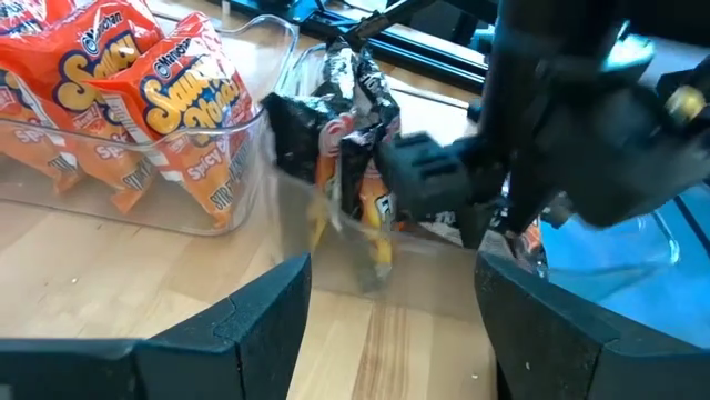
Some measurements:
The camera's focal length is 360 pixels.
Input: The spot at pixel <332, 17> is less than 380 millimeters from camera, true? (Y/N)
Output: N
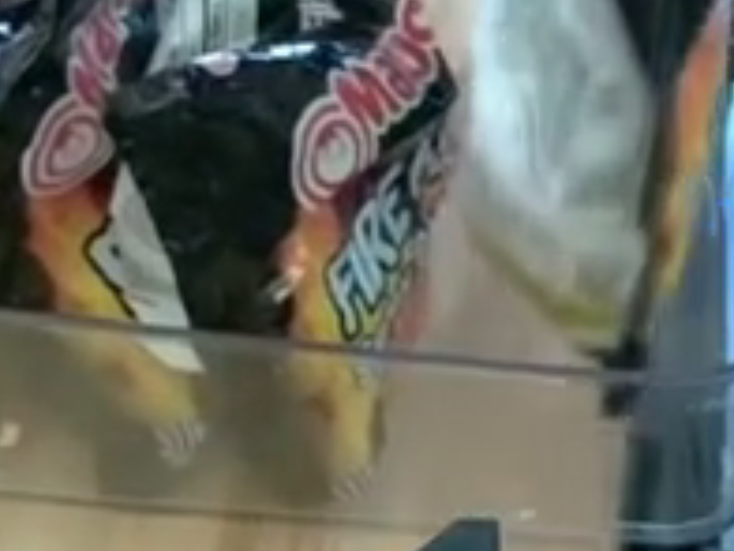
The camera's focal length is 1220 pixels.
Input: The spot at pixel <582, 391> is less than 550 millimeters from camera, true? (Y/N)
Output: Y
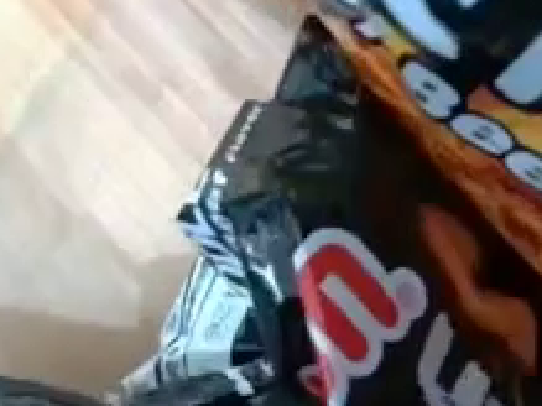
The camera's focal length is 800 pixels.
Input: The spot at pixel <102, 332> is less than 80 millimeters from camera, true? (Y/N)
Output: N
